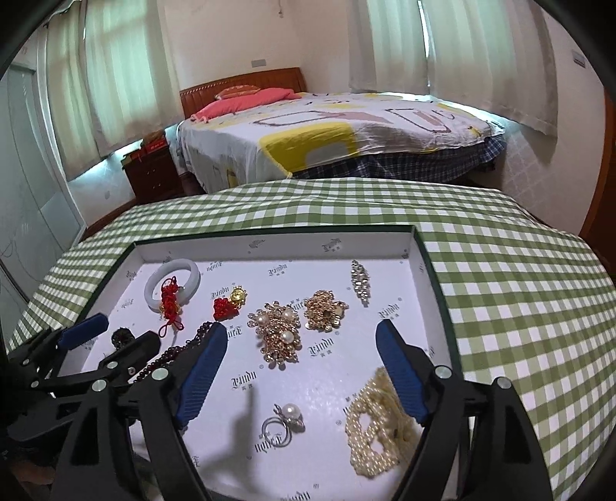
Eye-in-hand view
farther from camera: point <295, 210> than point <278, 247>?
A) Yes B) No
=> A) Yes
Is point <256, 346> at less than 4.9 inches from the camera?
A) Yes B) No
=> B) No
So how far away from us is point <183, 319> in this picture?
A) 17 inches B) 8 inches
=> B) 8 inches
So is point <235, 152> further from the camera than 40 inches, would you say?
A) Yes B) No
=> B) No
